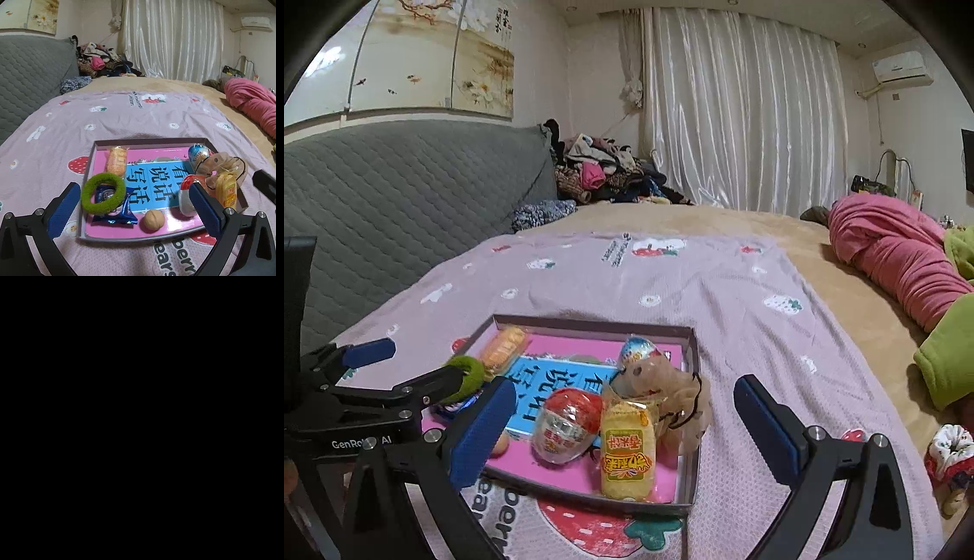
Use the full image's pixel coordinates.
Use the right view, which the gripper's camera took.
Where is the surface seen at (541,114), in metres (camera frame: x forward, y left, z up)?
(1.644, 0.686, 1.488)

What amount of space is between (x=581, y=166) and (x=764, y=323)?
166.1 cm

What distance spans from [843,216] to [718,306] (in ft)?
1.84

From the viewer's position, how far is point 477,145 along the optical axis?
0.89m

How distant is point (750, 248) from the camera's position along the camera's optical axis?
26.51 inches

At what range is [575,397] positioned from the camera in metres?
0.21

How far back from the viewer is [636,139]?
2.20 meters

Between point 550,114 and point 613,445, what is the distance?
242.5 cm

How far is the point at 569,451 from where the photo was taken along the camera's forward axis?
19.1 centimetres

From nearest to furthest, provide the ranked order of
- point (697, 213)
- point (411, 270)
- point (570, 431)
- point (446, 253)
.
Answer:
1. point (570, 431)
2. point (411, 270)
3. point (446, 253)
4. point (697, 213)

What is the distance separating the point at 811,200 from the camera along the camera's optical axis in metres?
2.08

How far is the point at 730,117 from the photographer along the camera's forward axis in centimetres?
183.9

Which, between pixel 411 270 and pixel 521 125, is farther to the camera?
pixel 521 125

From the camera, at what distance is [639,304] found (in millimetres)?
429

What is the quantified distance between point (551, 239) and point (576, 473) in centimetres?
70.9

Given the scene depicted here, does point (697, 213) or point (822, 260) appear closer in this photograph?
point (822, 260)

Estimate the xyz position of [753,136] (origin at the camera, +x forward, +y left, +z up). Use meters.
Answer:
(1.903, -1.173, 1.529)
